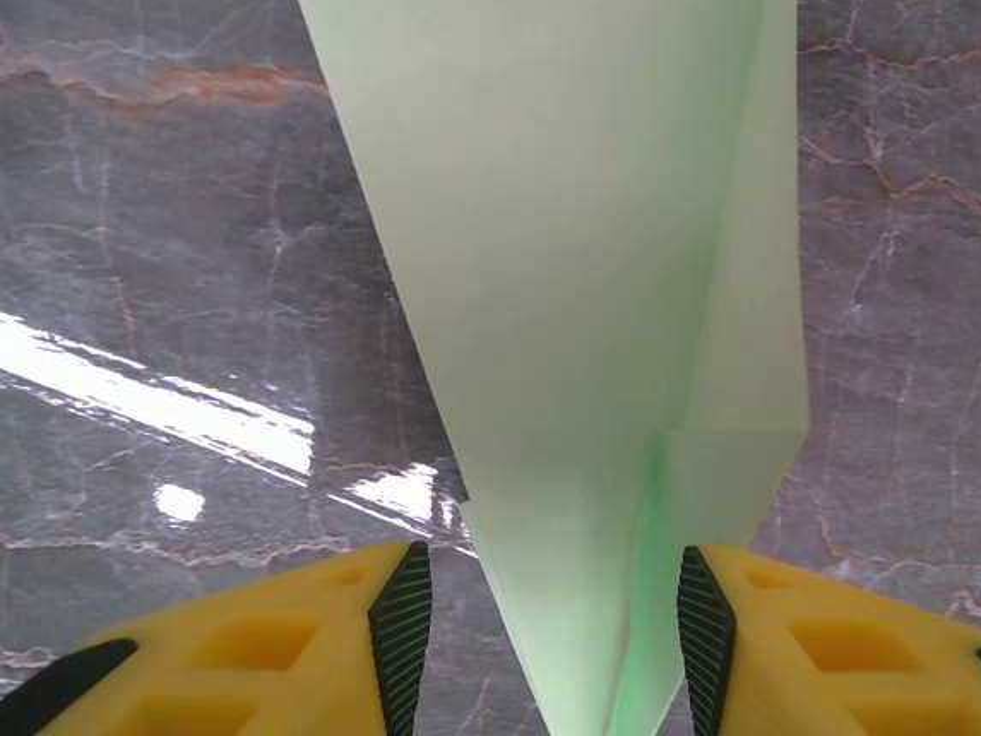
To get the tool pointing straight at the pale green paper near <565, 86>, which way do I go and by how much? Report lengths in inches.
Answer: Right by 0.1 in; up by 2.3 in
Tell me how much farther the gripper must advance to line up with the pale green paper near <565, 86>. Report lengths in inches.
Answer: ~2.1 in
